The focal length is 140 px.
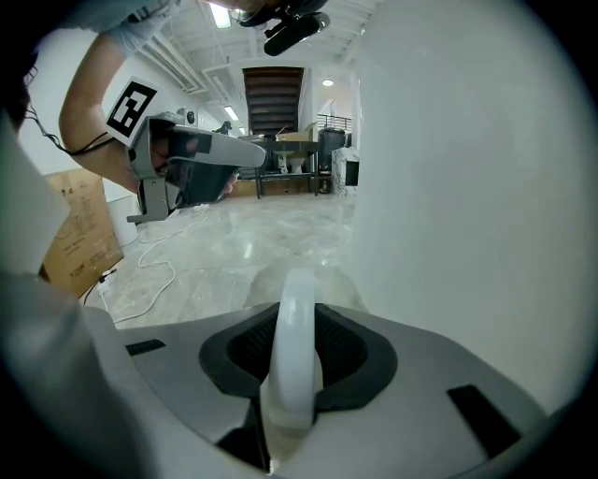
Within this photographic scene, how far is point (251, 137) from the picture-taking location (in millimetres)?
2382

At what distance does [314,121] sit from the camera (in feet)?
7.930

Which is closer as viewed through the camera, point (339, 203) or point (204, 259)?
point (204, 259)

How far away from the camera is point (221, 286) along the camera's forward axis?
1.512 ft

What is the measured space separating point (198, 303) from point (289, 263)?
378 millimetres

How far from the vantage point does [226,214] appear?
1402mm

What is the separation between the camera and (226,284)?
0.470 metres

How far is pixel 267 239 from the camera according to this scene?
2.694 feet

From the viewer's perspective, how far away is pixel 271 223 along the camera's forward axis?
1.110 m

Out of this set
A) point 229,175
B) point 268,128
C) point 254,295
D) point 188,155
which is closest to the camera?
point 188,155

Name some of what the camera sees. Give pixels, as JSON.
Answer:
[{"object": "handle", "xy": [293, 347]}]

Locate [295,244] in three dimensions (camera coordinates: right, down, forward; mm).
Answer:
(-25, 52, 770)

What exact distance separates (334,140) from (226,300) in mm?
3310

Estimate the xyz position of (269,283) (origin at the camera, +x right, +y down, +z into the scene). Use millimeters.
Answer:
(-111, 174, 492)

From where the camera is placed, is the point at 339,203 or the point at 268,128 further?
the point at 268,128

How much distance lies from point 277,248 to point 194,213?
1.522 metres

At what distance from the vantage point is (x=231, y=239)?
84.1 centimetres

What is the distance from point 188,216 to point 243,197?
3.796ft
